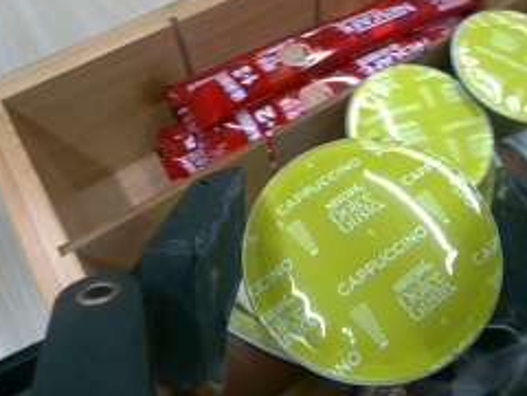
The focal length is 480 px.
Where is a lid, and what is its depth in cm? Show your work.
Location: (374, 247)
Edges: (244, 261), (501, 261)
Apparent size = 501 − 244 = 257 px
Actual size ≈ 4.8 cm
Depth = focal length × actual size ÷ apparent size = 480 × 4.8 ÷ 257 = 9.0 cm
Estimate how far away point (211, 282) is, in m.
0.077
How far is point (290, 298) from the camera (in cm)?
8.7
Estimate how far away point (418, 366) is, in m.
0.081
